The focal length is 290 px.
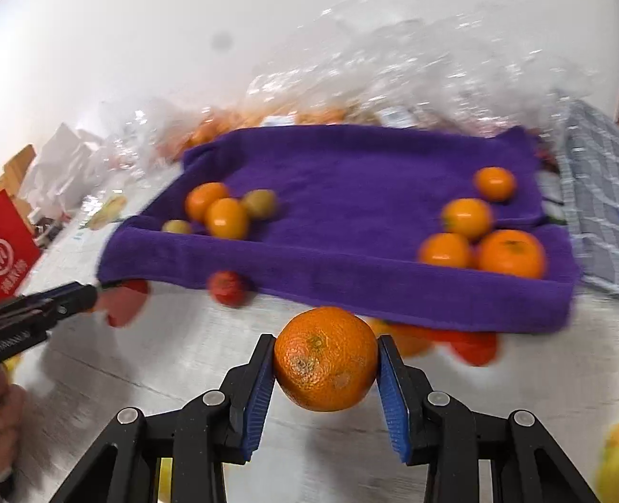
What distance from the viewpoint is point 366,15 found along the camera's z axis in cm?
33.4

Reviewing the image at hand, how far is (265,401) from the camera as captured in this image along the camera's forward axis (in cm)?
8.7

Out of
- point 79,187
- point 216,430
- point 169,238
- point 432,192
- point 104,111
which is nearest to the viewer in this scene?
point 216,430

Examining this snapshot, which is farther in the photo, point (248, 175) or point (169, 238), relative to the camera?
point (248, 175)

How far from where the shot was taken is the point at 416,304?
14.9 cm

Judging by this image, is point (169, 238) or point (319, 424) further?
point (169, 238)

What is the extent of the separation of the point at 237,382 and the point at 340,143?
0.287 m

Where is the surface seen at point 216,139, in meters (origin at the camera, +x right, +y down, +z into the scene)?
(-0.110, -0.133, 0.319)

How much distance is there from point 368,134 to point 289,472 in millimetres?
309

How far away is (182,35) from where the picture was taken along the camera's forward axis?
384mm

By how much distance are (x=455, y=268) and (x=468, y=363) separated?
0.175ft

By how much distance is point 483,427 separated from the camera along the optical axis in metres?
0.061

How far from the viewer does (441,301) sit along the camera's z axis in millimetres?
143

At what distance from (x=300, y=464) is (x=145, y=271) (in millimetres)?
186

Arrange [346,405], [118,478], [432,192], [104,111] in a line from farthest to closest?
[104,111] → [432,192] → [346,405] → [118,478]

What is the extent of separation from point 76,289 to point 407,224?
26.1 centimetres

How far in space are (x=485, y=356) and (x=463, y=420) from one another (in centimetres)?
9.5

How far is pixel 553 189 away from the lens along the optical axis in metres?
0.243

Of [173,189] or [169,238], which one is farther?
[173,189]

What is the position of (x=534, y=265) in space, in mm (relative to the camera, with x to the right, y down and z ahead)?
(125, 6, 130)

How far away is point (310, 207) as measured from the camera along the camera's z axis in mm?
250

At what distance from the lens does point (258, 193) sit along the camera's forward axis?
237 mm

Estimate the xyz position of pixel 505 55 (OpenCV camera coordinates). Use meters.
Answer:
(0.210, -0.223, 0.217)
